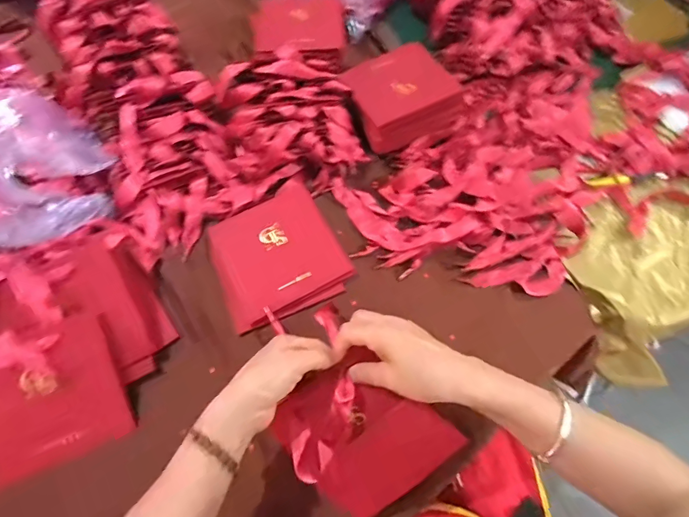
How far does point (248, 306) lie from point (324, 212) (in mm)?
171

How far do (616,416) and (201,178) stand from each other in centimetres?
120.9

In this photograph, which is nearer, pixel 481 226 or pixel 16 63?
pixel 481 226

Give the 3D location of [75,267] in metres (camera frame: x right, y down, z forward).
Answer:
(-0.293, 0.009, 0.425)

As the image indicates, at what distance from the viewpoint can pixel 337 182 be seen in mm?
571

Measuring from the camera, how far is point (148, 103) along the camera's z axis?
497mm

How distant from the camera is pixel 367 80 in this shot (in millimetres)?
607

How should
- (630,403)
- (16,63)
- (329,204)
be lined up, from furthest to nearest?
(630,403)
(16,63)
(329,204)

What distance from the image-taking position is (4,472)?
0.406m

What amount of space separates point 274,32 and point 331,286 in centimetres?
44.7

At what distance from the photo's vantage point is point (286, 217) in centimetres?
51.7

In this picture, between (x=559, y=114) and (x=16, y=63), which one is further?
(x=16, y=63)

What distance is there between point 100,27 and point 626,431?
0.877 metres

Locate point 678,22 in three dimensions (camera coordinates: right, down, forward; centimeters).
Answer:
(65.8, -46.7, 76.8)

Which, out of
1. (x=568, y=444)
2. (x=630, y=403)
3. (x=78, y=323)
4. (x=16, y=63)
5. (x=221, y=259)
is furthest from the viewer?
(x=630, y=403)

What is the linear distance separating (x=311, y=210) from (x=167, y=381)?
0.262 metres

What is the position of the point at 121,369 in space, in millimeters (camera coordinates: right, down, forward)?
(-243, 119, 434)

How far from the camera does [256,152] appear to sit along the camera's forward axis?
53.6 centimetres

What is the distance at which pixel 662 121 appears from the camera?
2.024ft

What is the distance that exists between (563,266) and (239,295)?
0.414m

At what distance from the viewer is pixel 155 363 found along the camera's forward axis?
0.454 meters

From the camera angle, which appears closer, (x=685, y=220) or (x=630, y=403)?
(x=685, y=220)

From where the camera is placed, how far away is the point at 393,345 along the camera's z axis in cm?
35.0
